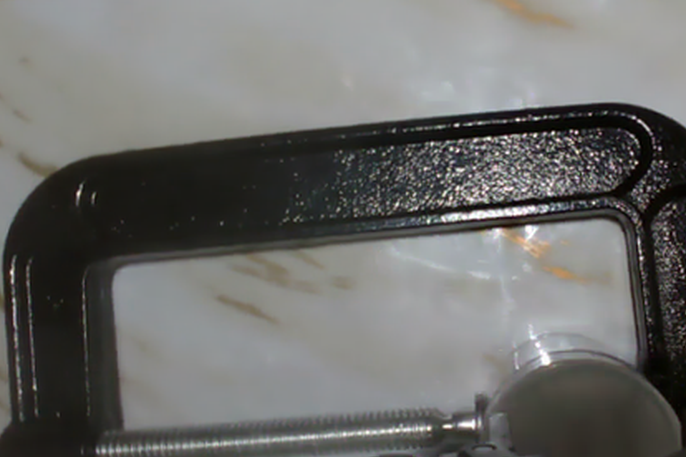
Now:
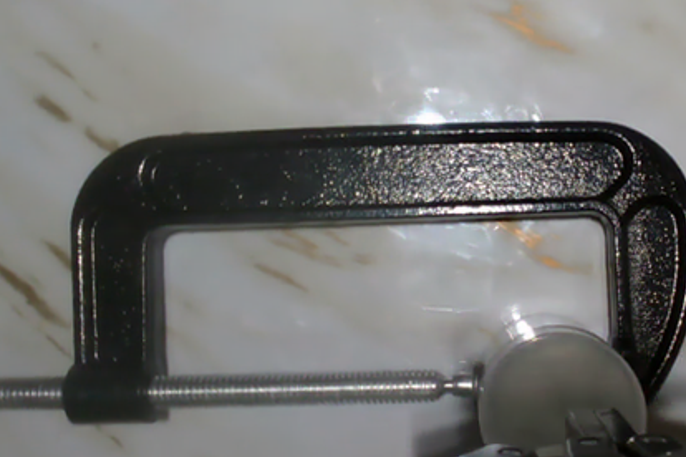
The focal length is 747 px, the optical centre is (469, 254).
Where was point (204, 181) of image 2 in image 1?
[151, 203]
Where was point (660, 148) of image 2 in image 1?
[683, 129]
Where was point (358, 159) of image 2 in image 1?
[328, 167]
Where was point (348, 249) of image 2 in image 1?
[323, 272]
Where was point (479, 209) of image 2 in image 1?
[472, 215]
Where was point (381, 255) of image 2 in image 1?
[363, 277]
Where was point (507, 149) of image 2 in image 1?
[501, 143]
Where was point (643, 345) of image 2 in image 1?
[680, 366]
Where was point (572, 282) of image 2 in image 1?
[590, 294]
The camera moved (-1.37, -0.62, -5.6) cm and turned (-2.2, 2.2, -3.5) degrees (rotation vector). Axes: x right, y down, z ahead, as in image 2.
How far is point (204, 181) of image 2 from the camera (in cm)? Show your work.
Match in image 1: (151, 203)
Lens distortion: small
With the camera's turn undone = (151, 203) rotated by (2.2, -2.2, 3.5) degrees = (120, 152)
Shift in x = 120 - 204 = -84 px
Pixels from centre = 120 - 469 = -349 px
Depth = (focal length × move right - pixels from centre × move ahead) / shift = (747 × (-1.37) - (-349) × (-5.6)) / (-84) = (-1023.39 - 1954.4) / (-84) = -2977.79 / (-84) = 35.4 cm
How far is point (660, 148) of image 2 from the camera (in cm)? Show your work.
Match in image 1: (683, 129)
Lens distortion: small
With the camera's turn undone = (683, 129) rotated by (2.2, -2.2, 3.5) degrees = (662, 113)
Shift in y = 113 - 148 = -35 px
Pixels from centre = 113 - 254 = -141 px
Depth = (focal length × move down - pixels from centre × move ahead) / shift = (747 × (-0.62) - (-141) × (-5.6)) / (-35) = (-463.14 - 789.6) / (-35) = -1252.74 / (-35) = 35.8 cm
